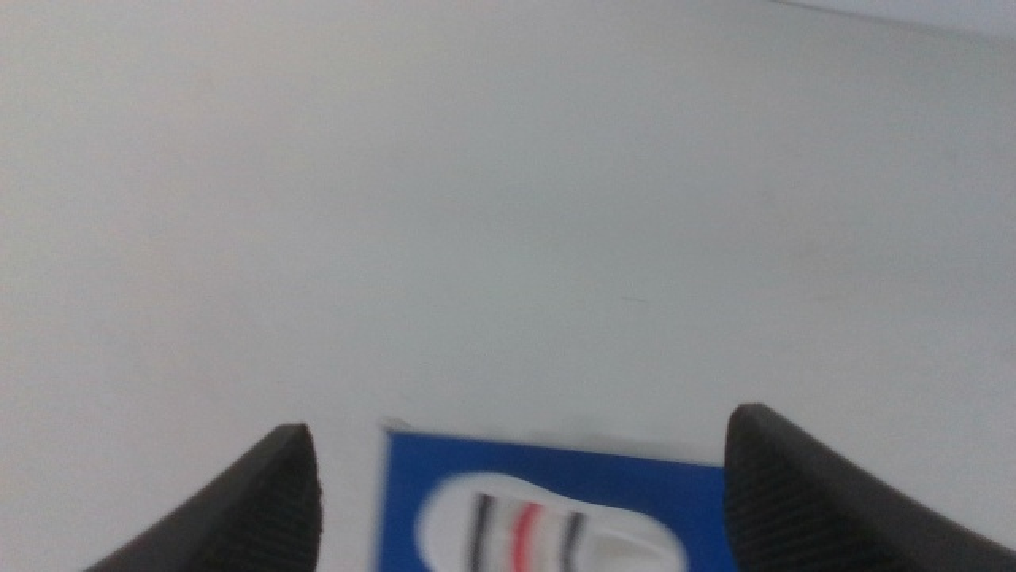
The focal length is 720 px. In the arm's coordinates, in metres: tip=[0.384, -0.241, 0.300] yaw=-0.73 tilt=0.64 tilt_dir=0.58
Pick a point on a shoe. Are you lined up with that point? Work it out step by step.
Shoe: at (540, 533)
Spot straight below the gripper: (423, 476)
Offset right in the picture ≈ 0.062 m
Offset up in the picture ≈ -0.030 m
Picture right, in the arm's axes = (cos(yaw), sin(yaw)) = (cos(-0.73), sin(-0.73)) = (0.745, -0.667)
Picture up, in the arm's axes = (-sin(yaw), cos(yaw)) = (0.667, 0.745)
Move = offset right × picture right + offset up × picture up = 0.062 × (0.745, -0.667) + (-0.030) × (0.667, 0.745) = (0.026, -0.064) m
Goal = tip + move = (0.384, -0.241) + (0.026, -0.064) = (0.410, -0.305) m
Length of the move = √(0.026² + (-0.064)²) = 0.069 m
Lined up (within 0.02 m)? 0.069 ≥ 0.02, so no
